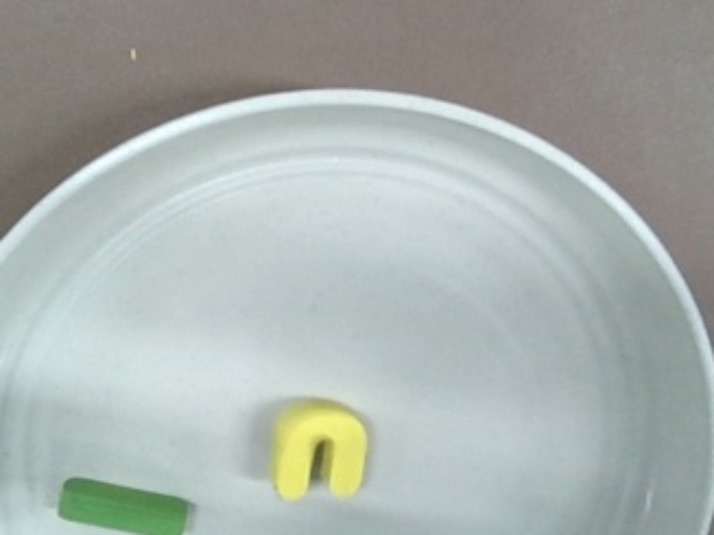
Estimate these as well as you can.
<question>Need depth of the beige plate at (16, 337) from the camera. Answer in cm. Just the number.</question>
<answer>19.4</answer>
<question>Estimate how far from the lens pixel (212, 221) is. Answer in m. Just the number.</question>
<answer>0.200</answer>
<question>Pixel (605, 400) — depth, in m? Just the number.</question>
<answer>0.223</answer>
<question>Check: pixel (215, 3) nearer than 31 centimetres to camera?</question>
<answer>yes</answer>
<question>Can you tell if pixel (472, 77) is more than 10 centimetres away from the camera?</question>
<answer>yes</answer>
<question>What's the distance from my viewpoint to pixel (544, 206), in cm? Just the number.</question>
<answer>20.1</answer>
